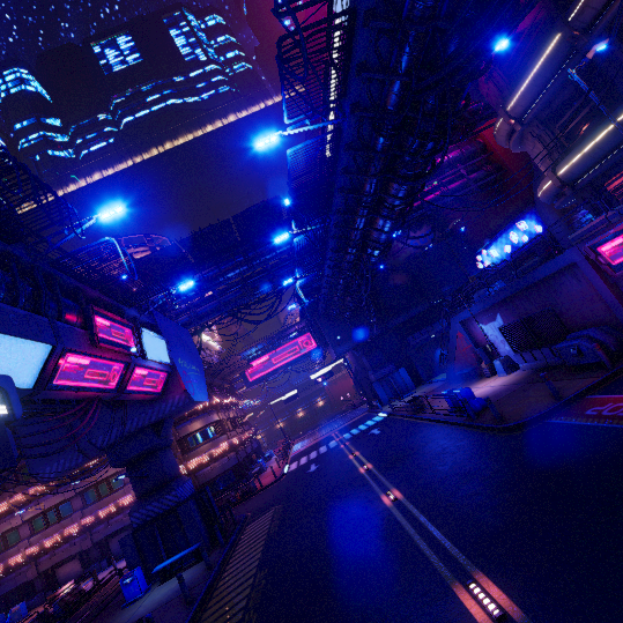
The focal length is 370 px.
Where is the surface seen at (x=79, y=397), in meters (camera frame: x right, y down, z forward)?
(-8.50, 3.13, 13.44)

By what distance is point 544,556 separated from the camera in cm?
695

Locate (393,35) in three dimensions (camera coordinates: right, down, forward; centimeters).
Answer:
(235, -794, 1058)

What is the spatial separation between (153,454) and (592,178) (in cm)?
2794

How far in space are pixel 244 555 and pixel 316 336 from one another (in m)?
27.3

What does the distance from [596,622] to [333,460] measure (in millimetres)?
22699

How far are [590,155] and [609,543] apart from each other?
18.5m

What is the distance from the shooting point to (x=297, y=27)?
7.85 m

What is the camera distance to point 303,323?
2379 inches

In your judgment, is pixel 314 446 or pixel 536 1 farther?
pixel 314 446

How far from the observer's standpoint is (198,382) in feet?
79.2

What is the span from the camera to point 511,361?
75.4 feet

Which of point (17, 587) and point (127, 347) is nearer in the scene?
point (127, 347)

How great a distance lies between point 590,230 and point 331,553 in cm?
1530

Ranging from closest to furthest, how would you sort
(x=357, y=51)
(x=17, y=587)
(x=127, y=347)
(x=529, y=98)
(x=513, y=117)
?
(x=357, y=51), (x=127, y=347), (x=529, y=98), (x=513, y=117), (x=17, y=587)

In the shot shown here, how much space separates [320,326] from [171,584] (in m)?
28.2

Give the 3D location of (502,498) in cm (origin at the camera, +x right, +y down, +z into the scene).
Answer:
(493, 485, 970)

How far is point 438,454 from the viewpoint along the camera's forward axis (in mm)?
15779

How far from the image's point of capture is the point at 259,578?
12967 millimetres

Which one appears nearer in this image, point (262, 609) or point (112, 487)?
point (262, 609)

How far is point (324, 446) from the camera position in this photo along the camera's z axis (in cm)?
3629

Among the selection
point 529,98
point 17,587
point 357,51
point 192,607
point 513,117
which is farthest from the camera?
point 17,587

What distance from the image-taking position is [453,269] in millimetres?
43949
